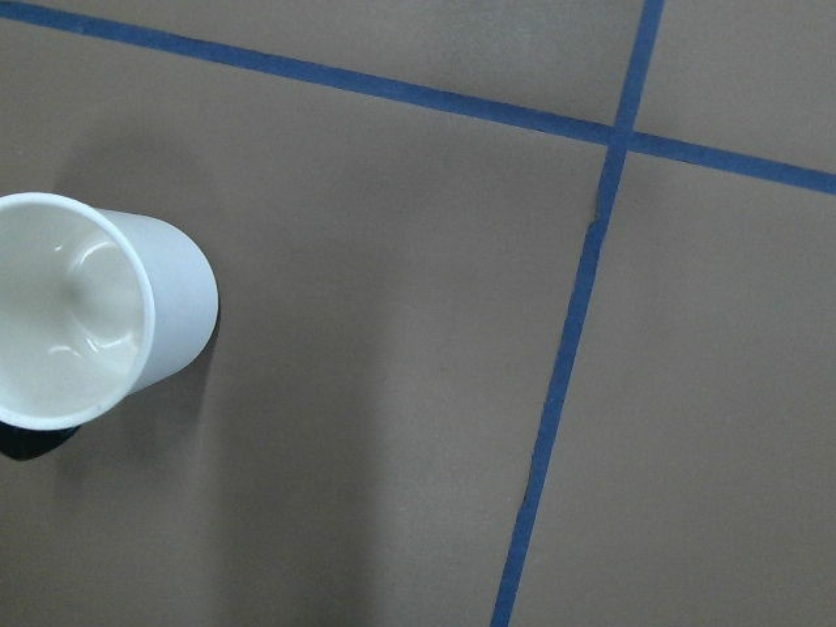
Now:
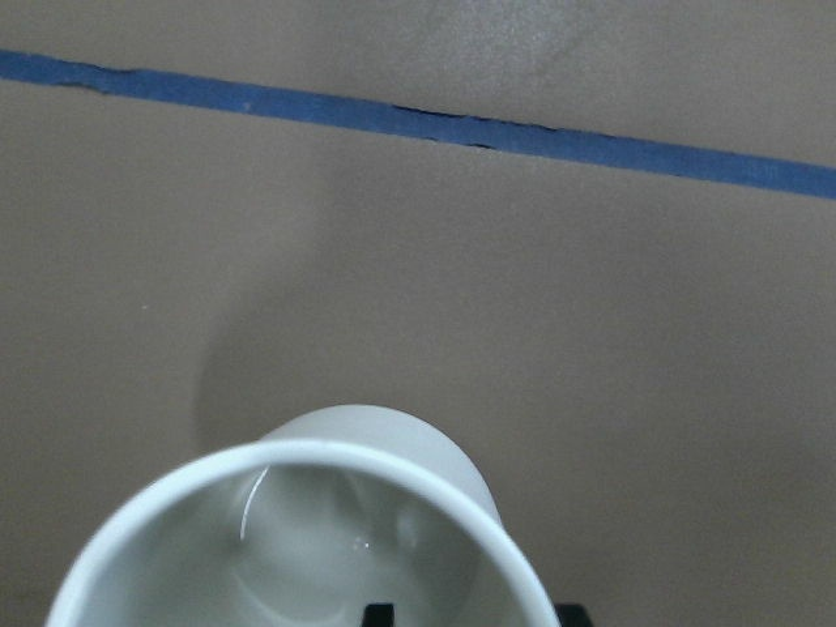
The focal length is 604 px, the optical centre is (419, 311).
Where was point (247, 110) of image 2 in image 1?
[78, 31]
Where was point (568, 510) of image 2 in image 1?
[262, 285]
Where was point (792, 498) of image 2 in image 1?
[392, 286]
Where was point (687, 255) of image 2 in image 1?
[339, 137]
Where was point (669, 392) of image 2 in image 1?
[323, 220]
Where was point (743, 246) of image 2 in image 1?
[372, 134]
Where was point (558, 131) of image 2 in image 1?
[265, 55]
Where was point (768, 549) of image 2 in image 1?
[376, 315]
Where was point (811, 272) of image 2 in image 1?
[412, 152]
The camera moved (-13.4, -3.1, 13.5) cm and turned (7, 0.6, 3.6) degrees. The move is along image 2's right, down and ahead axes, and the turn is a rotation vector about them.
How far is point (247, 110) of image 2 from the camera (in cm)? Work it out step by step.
In image 1: (78, 31)
Lens distortion: small
Corrected for the turn = (78, 31) rotated by (-7, -0.6, -3.6) degrees = (71, 136)
Parallax in x = 71 − 247 = -176 px
Pixels from centre = 71 − 419 = -348 px
Depth = (focal length × move right − pixels from centre × move ahead) / parallax = (604 × (-13.4) − (-348) × 13.5) / (-176) = (-8093.6 − (-4698)) / (-176) = -3395.6 / (-176) = 19.3 cm
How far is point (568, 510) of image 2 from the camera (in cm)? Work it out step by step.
In image 1: (262, 285)
Lens distortion: small
Corrected for the turn = (262, 285) rotated by (-7, -0.6, -3.6) degrees = (256, 369)
Parallax in x = 256 − 568 = -312 px
Pixels from centre = 256 − 419 = -163 px
Depth = (focal length × move right − pixels from centre × move ahead) / parallax = (604 × (-13.4) − (-163) × 13.5) / (-312) = (-8093.6 − (-2200.5)) / (-312) = -5893.1 / (-312) = 18.9 cm
